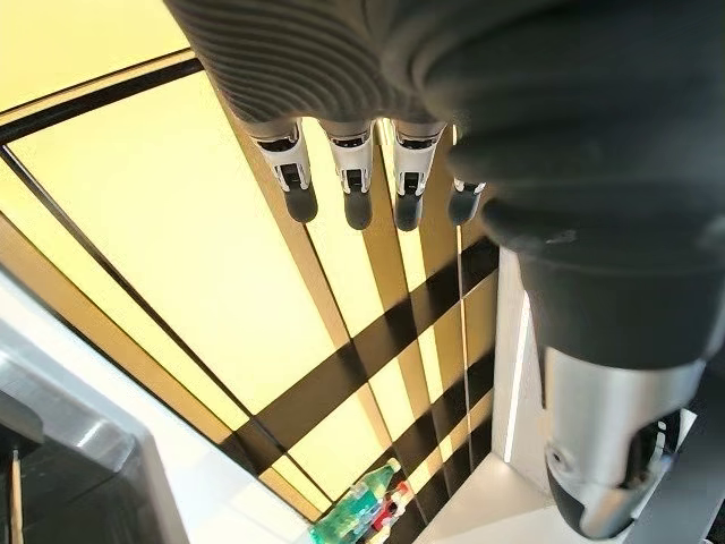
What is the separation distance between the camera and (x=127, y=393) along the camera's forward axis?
1.321 feet

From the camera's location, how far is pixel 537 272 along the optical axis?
7.0cm

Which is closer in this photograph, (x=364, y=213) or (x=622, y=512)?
(x=622, y=512)

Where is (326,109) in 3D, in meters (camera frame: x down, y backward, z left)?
(-0.044, -0.086, 0.011)

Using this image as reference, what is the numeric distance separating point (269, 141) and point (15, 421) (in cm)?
35.0

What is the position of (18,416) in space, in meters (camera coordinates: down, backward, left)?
(0.105, -0.296, 0.297)

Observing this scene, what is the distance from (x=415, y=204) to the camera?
179 millimetres

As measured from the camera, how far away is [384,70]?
2.75 inches

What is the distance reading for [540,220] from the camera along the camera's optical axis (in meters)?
0.063

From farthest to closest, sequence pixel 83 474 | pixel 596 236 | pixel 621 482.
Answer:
pixel 83 474, pixel 621 482, pixel 596 236

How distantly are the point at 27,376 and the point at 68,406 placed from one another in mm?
50

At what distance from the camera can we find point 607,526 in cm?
10.6

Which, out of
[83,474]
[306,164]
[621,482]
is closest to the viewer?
[621,482]

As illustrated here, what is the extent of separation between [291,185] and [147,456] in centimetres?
38.6

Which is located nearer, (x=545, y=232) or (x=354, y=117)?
(x=545, y=232)

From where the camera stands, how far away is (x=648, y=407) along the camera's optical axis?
72 mm

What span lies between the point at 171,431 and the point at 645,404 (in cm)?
55.2

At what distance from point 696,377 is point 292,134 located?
11.7 cm

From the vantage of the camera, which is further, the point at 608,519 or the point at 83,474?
the point at 83,474

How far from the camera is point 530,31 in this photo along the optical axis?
0.049 metres

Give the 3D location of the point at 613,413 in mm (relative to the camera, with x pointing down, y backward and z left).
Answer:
(26, -75, -51)

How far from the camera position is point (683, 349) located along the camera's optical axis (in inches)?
2.50

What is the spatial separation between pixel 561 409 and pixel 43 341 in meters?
0.421
